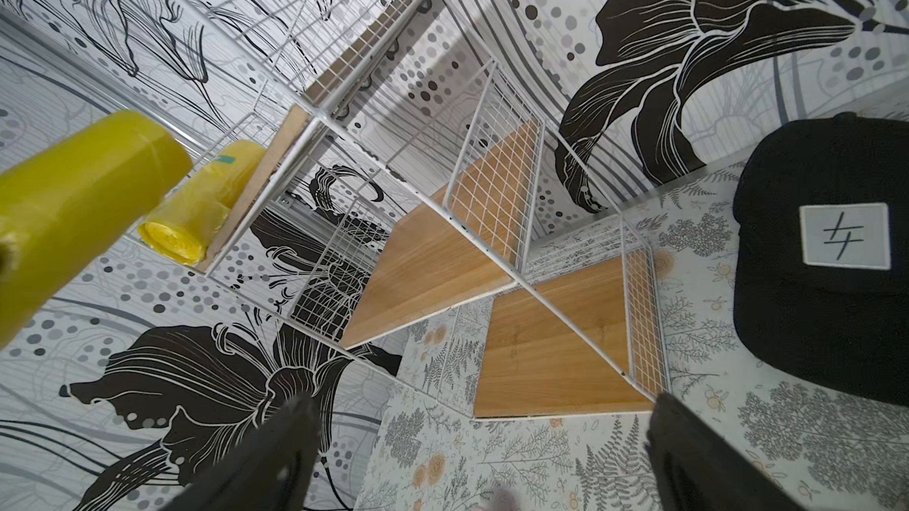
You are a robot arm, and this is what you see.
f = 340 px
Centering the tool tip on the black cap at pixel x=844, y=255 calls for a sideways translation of 11.4 inches to the right.
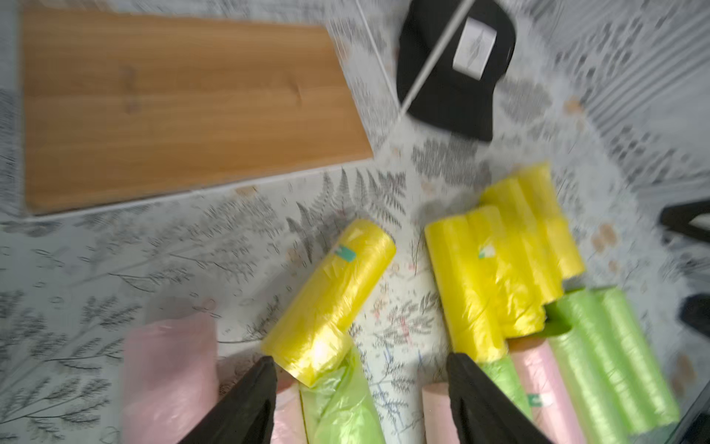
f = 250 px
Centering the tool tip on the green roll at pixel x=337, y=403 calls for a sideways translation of 0.6 inches to the left.
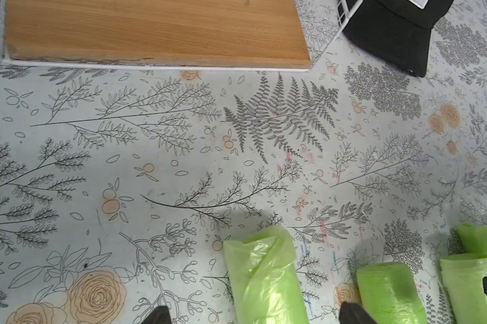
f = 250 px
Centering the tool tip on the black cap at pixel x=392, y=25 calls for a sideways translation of 7.9 inches to the right.
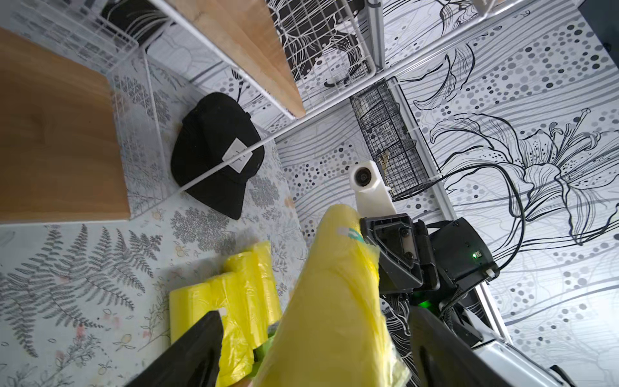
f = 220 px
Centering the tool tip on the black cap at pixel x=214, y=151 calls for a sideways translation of 7.0 inches to the left.
